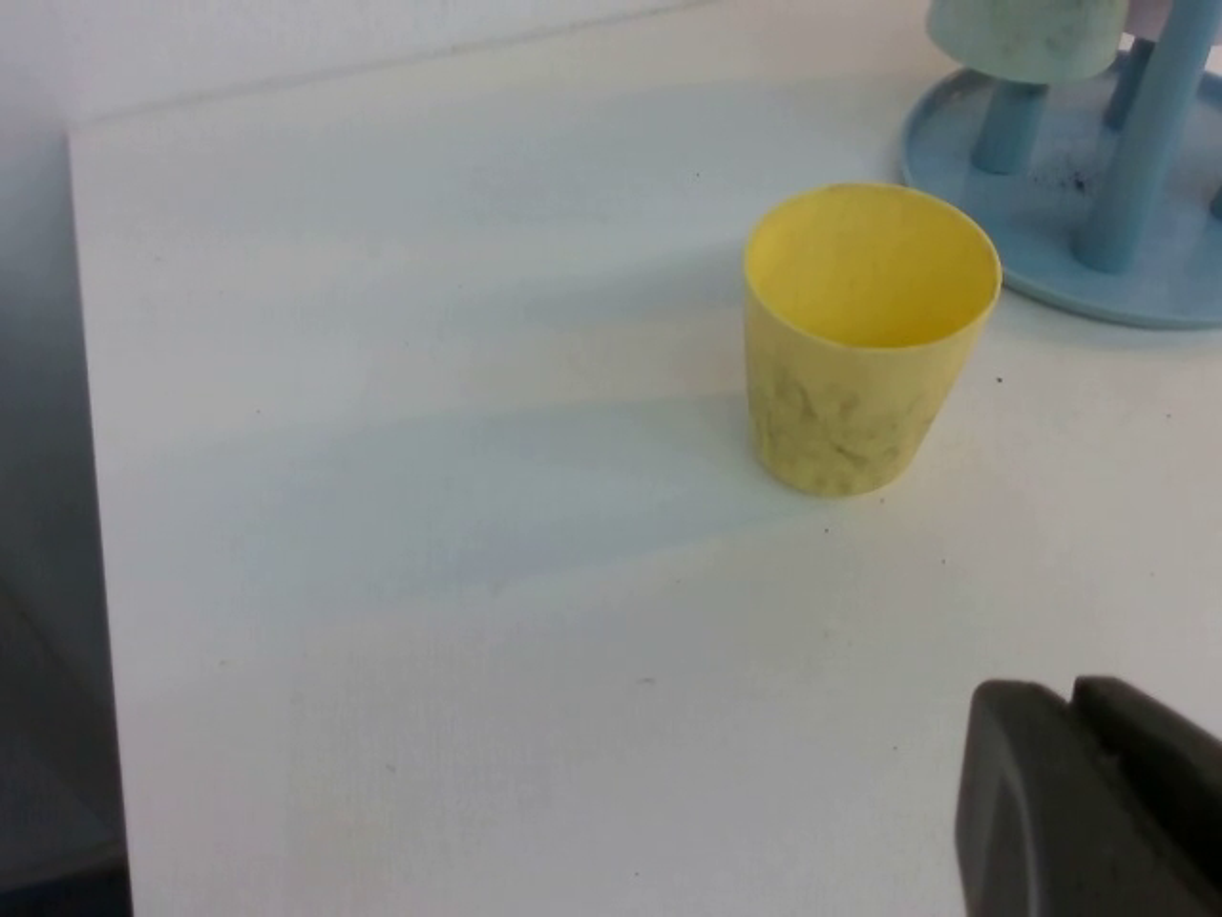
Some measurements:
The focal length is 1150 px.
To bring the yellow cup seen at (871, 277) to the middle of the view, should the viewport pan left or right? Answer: Right.
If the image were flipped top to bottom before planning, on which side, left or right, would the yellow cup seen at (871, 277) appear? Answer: Right.
